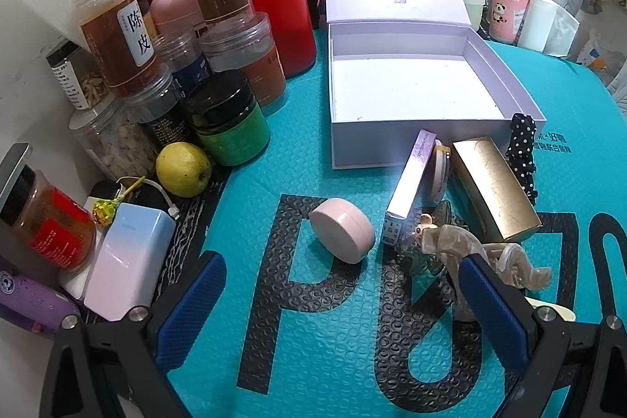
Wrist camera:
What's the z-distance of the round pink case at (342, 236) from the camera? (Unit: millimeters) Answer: 188 millimeters.
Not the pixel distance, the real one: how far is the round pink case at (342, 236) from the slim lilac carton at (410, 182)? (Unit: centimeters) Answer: 6.3 centimeters.
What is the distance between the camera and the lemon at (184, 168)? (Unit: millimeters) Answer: 235 millimeters.
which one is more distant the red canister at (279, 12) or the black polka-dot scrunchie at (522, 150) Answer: The red canister.
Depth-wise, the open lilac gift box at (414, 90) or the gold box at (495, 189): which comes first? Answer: The gold box.
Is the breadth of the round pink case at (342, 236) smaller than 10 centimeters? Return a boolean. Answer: True
